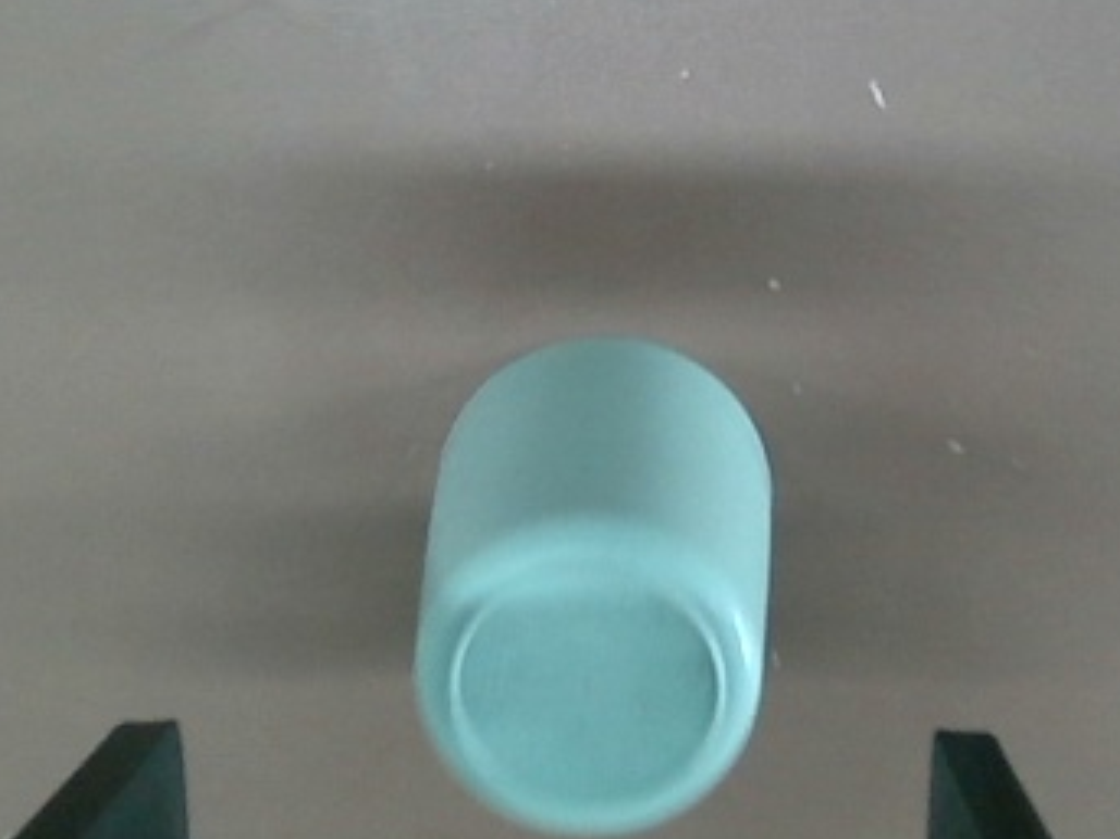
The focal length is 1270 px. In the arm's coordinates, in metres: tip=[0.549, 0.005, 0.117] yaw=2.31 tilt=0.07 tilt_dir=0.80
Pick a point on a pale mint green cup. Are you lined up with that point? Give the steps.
Pale mint green cup: pixel (599, 523)
Spot straight below the gripper: (582, 647)
Error right in the image ≈ 0.003 m
Error up in the image ≈ 0.018 m
Image right, in the arm's axes = (cos(yaw), sin(yaw)) = (cos(2.31), sin(2.31)) = (-0.674, 0.739)
Image up, in the arm's axes = (-sin(yaw), cos(yaw)) = (-0.739, -0.674)
Move = error right · image right + error up · image up = 0.003 · (-0.674, 0.739) + 0.018 · (-0.739, -0.674) = (-0.015, -0.010) m
New position = tip + move = (0.549, 0.005) + (-0.015, -0.010) = (0.534, -0.005) m
Length of the move = √((-0.015)² + (-0.010)²) = 0.018 m
Lined up (within 0.02 m)? 0.018 < 0.02, so yes
